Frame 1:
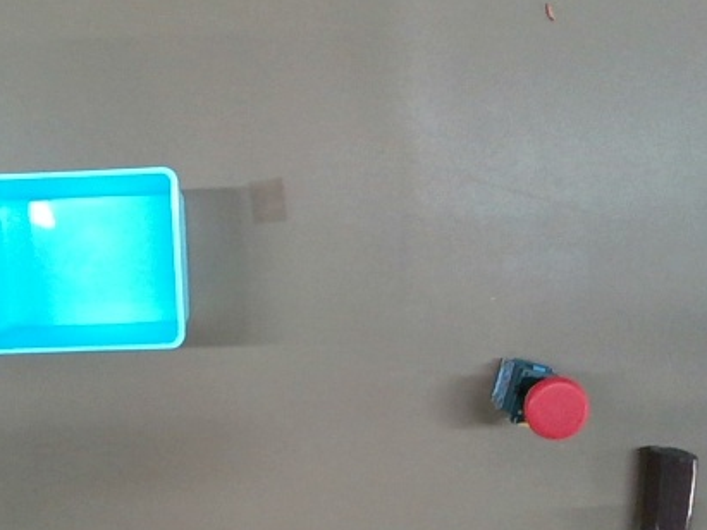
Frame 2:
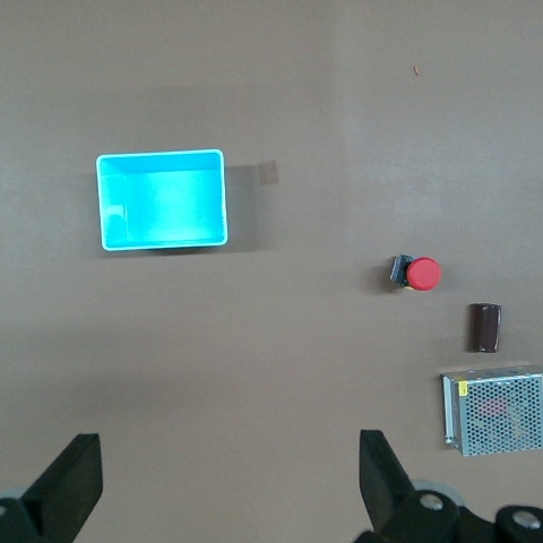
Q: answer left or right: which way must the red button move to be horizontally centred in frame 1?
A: Left.
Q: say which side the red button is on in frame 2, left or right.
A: Right.
